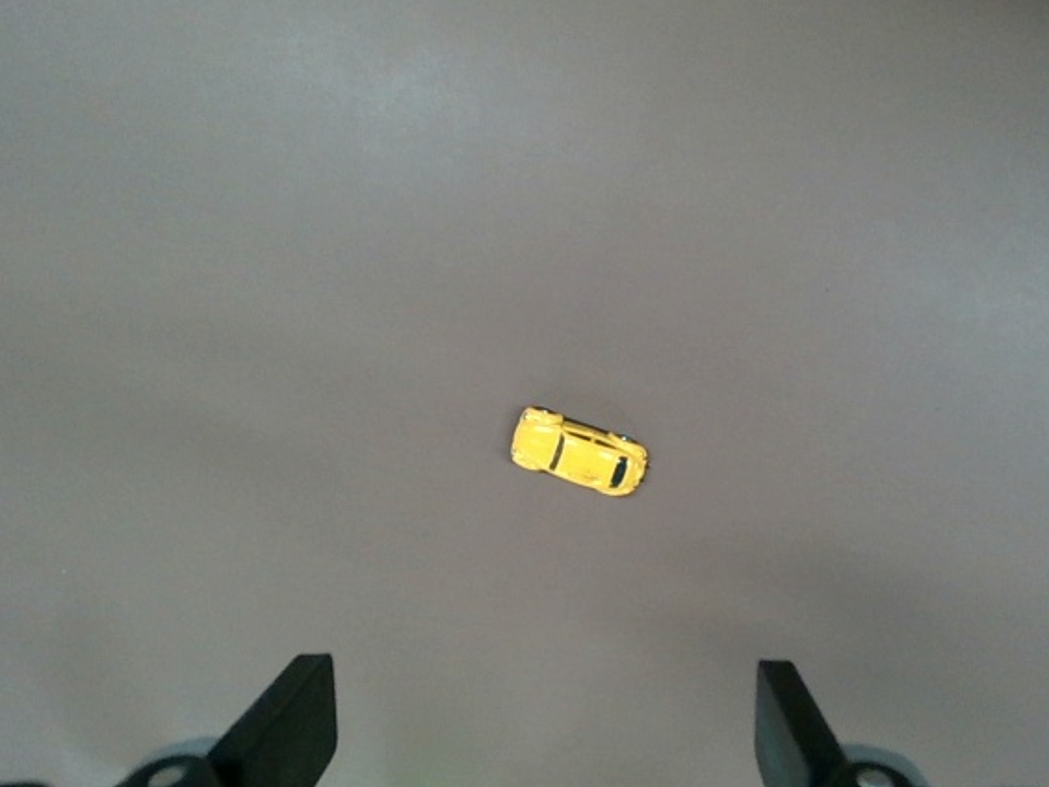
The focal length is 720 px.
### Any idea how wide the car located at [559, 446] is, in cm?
Looks like 4.6 cm.

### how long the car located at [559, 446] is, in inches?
It's 4.2 in long.

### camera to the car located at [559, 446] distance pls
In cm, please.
Roughly 54.9 cm.

